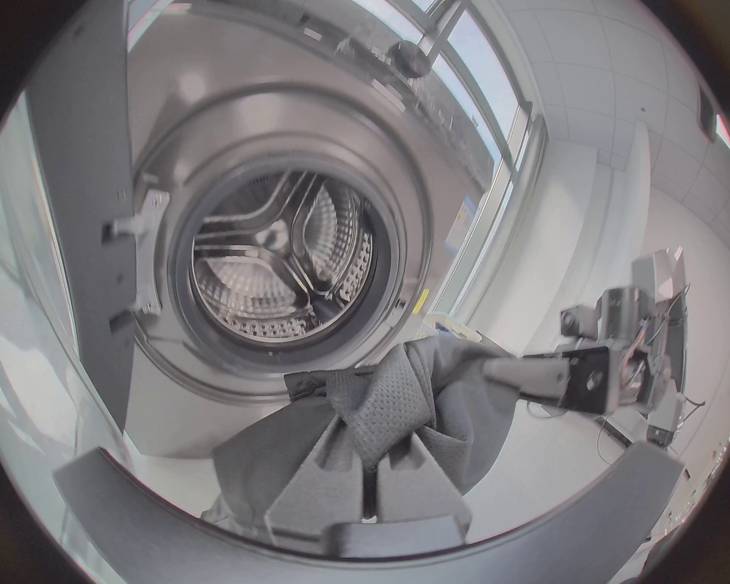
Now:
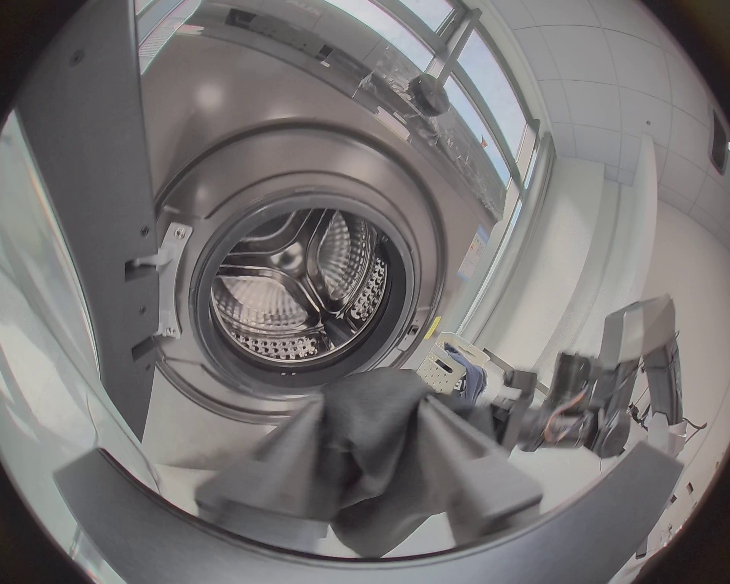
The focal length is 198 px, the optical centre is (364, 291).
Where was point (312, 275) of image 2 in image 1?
[299, 255]
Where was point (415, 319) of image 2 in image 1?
[402, 292]
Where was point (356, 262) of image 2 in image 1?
[344, 241]
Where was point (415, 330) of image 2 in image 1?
[403, 304]
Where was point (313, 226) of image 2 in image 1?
[298, 203]
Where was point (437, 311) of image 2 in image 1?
[425, 284]
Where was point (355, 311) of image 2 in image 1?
[344, 291]
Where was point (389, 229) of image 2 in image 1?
[370, 194]
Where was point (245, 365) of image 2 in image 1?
[229, 343]
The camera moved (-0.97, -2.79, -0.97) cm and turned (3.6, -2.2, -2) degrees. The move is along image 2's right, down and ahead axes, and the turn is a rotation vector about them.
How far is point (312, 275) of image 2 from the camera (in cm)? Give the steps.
Match in image 1: (299, 255)
Lens distortion: small
Without the rotation = (299, 255) rotated by (-3.6, 2.2, 2) degrees = (309, 266)
Disparity in y = 266 - 275 = -9 px, too small to triangulate
Estimated depth ≈ 53.4 cm
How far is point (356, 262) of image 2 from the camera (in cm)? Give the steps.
Match in image 1: (344, 241)
Lens distortion: small
Without the rotation = (344, 241) rotated by (-3.6, 2.2, 2) degrees = (353, 254)
Disparity in y = 254 - 262 = -8 px, too small to triangulate
Estimated depth ≈ 60.2 cm
